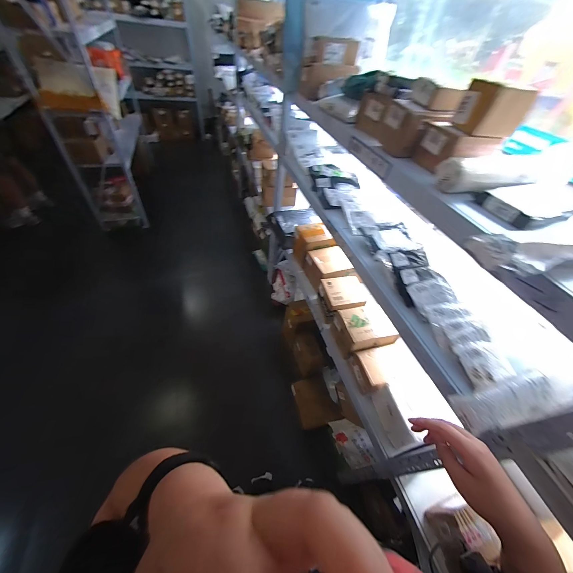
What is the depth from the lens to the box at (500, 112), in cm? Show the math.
Edges: (459, 104), (525, 117)
Real size across the line of sight ≈ 14.8 cm
Apparent size = √((525 − 459)² + (117 − 104)²) = 67 px
Focal length ≈ 240 px
Depth = focal length × real size / apparent size = 240 × 14.8 / 67 = 53.0 cm
